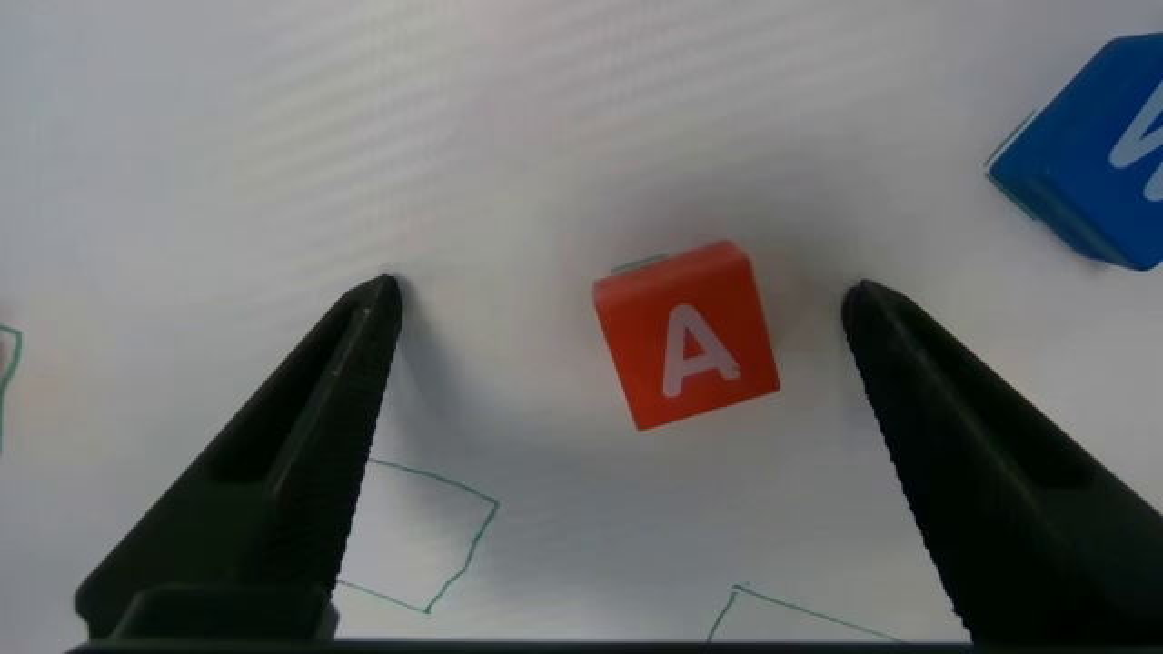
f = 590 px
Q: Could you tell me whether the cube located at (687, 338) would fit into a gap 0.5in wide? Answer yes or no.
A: no
